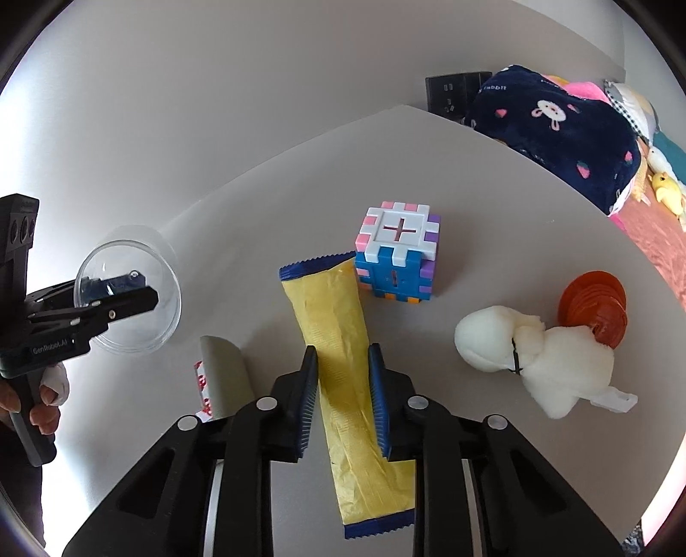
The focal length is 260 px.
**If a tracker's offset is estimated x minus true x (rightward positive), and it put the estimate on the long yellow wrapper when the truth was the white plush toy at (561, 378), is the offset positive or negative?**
negative

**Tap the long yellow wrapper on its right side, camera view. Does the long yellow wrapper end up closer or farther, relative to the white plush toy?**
farther

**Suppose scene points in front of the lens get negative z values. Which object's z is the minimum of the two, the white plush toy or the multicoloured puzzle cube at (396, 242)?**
the multicoloured puzzle cube

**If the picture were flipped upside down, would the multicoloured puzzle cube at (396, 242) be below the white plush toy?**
yes

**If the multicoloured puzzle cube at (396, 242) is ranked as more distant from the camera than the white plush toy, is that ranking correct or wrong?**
correct

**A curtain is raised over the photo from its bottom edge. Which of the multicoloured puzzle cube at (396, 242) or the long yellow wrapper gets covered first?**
the long yellow wrapper

